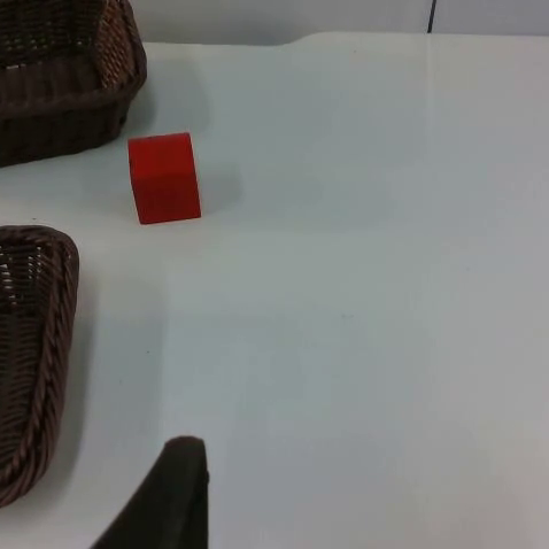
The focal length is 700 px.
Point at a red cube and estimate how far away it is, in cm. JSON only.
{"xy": [161, 159], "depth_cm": 53.4}
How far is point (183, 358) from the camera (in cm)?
47.2
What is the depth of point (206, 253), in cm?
53.4
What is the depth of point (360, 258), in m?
0.523
